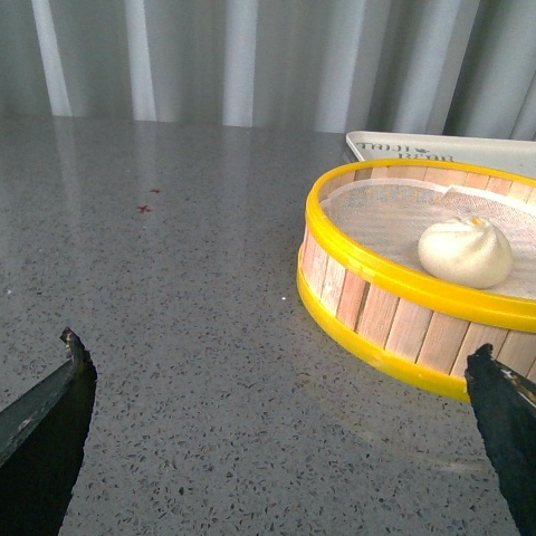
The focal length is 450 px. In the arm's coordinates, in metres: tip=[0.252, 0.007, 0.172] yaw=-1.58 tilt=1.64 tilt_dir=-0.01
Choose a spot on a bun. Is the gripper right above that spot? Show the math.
Bun: pixel (465, 251)
Where the gripper would land: below the picture
Error right in the picture ≈ 0.135 m
Error up in the picture ≈ 0.175 m
Picture right, in the arm's axes = (cos(yaw), sin(yaw)) = (cos(-1.58), sin(-1.58)) = (-0.009, -1.000)
Picture up, in the arm's axes = (-sin(yaw), cos(yaw)) = (1.000, -0.009)
Move = error right × picture right + error up × picture up = 0.135 × (-0.009, -1.000) + 0.175 × (1.000, -0.009) = (0.174, -0.137) m
New position = tip + move = (0.252, 0.007) + (0.174, -0.137) = (0.426, -0.130) m
Length of the move = √(0.174² + (-0.137)²) = 0.221 m
Lined up (within 0.02 m)? 0.221 ≥ 0.02, so no
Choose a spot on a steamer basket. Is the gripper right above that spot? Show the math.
Steamer basket: pixel (407, 324)
Where the gripper would land: below the picture
Error right in the picture ≈ 0.084 m
Error up in the picture ≈ 0.120 m
Picture right, in the arm's axes = (cos(yaw), sin(yaw)) = (cos(-1.58), sin(-1.58)) = (-0.009, -1.000)
Picture up, in the arm's axes = (-sin(yaw), cos(yaw)) = (1.000, -0.009)
Move = error right × picture right + error up × picture up = 0.084 × (-0.009, -1.000) + 0.120 × (1.000, -0.009) = (0.119, -0.085) m
New position = tip + move = (0.252, 0.007) + (0.119, -0.085) = (0.371, -0.078) m
Length of the move = √(0.119² + (-0.085)²) = 0.146 m
Lined up (within 0.02 m)? 0.146 ≥ 0.02, so no
